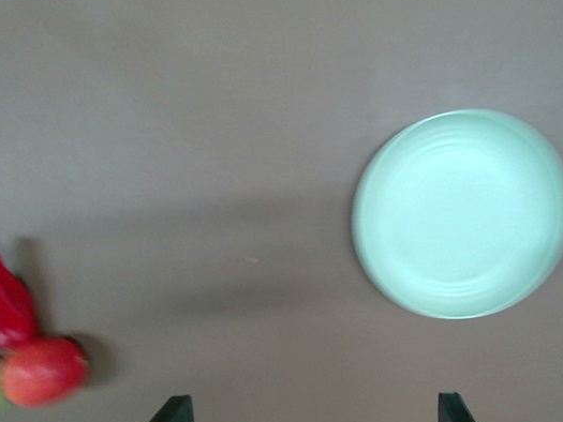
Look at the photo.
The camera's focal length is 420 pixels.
1. Is the statement 'the red fruit at [42, 373] is to the right of the gripper, as the camera sees it' true or false?
false
2. For someone looking through this camera's viewfinder, is the green plate at [463, 204] on their right or left?
right
